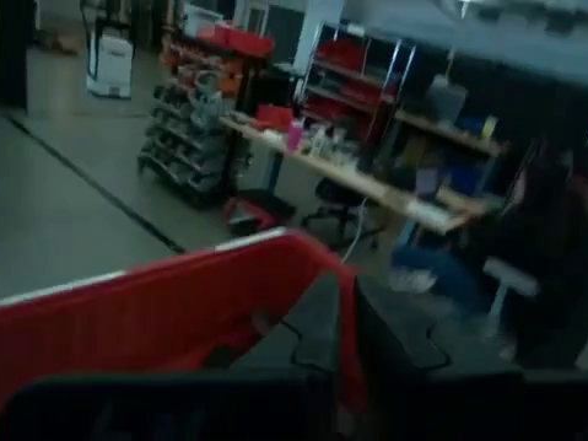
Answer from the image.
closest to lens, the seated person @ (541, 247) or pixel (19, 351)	pixel (19, 351)
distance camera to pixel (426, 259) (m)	2.00
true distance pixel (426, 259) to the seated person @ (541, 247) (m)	0.52
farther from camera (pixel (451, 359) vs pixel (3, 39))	pixel (3, 39)
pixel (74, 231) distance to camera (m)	2.54
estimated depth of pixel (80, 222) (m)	2.64
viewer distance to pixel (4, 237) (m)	2.29
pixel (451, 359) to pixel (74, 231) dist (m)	2.85
